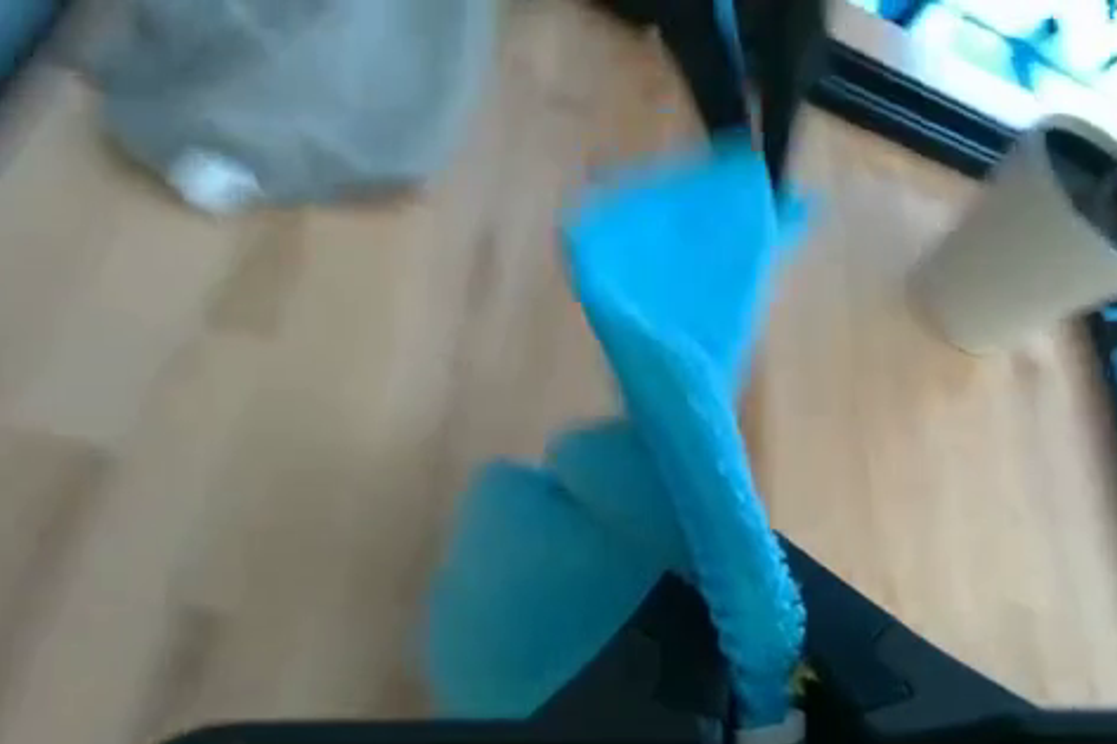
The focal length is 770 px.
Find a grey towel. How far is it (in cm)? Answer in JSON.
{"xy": [286, 102], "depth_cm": 39.5}
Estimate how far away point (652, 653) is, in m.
0.068
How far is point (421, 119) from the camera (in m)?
0.444
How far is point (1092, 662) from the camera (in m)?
0.499
